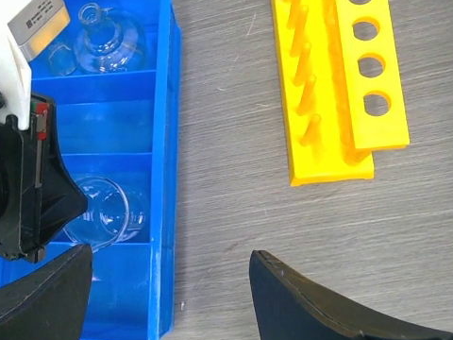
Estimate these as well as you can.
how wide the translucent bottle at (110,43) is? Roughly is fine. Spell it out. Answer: seven centimetres
